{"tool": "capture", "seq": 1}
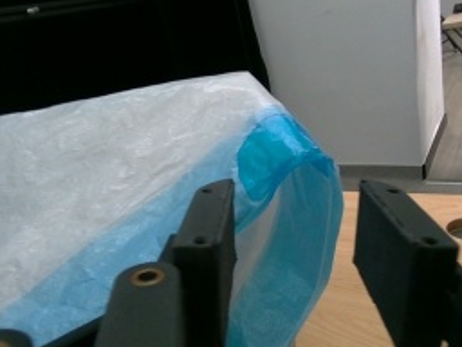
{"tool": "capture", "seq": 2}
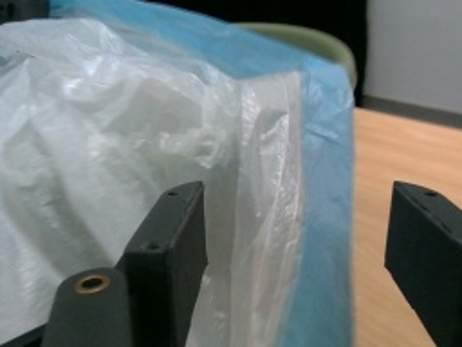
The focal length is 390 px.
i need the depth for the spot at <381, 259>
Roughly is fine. 0.3 m
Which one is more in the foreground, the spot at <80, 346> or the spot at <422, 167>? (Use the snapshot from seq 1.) the spot at <80, 346>
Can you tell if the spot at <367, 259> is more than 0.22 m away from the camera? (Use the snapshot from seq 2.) yep
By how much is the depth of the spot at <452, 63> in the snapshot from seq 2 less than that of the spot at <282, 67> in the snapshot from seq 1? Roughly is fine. 0.3 m
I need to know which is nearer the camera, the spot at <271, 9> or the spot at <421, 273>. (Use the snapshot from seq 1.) the spot at <421, 273>
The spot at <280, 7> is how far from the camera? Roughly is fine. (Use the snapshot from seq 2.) 1.6 m
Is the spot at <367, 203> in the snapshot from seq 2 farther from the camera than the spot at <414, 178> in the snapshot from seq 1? nope
